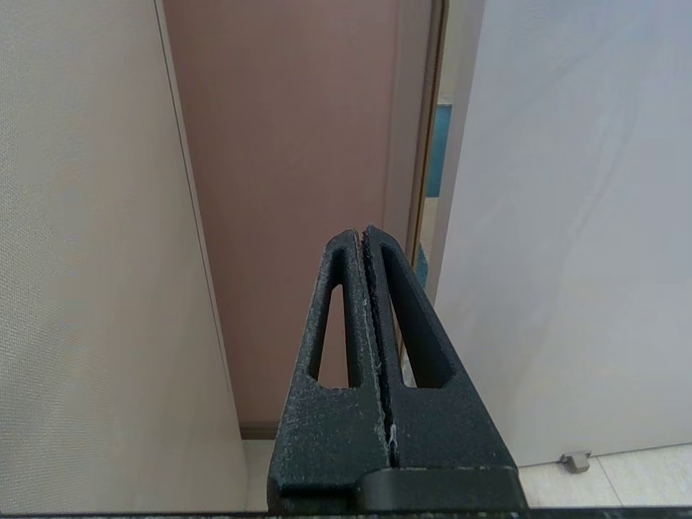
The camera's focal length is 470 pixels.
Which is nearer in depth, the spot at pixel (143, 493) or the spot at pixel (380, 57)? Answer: The spot at pixel (143, 493), by the look of it.
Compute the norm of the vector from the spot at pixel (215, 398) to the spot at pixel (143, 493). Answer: Approximately 24 cm.
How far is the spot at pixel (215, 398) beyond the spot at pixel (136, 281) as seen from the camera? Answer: Just about 24 cm.
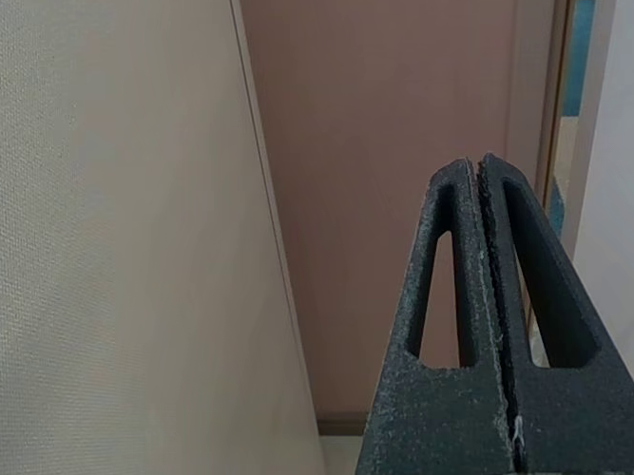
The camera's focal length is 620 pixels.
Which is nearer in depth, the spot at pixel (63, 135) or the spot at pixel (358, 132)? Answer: The spot at pixel (63, 135), by the look of it.
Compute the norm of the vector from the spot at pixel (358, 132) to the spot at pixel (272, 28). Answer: Approximately 13 cm.
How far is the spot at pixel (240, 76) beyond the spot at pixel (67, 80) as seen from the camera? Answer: Just about 23 cm.
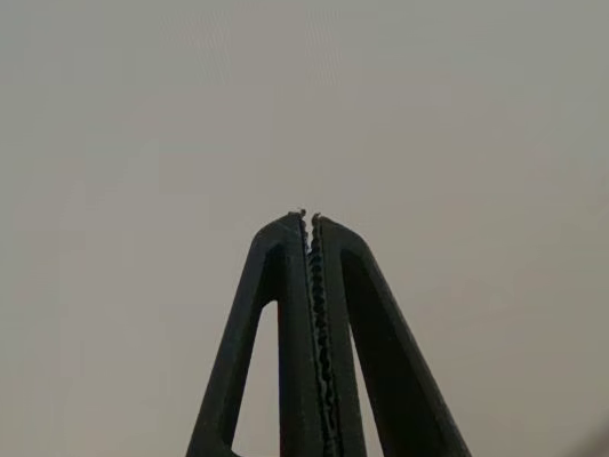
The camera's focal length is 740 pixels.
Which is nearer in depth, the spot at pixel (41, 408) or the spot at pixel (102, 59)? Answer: The spot at pixel (102, 59), by the look of it.
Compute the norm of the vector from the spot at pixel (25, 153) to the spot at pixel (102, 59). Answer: Approximately 4 cm.
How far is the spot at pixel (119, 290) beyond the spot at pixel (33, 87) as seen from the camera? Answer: Just about 6 cm.
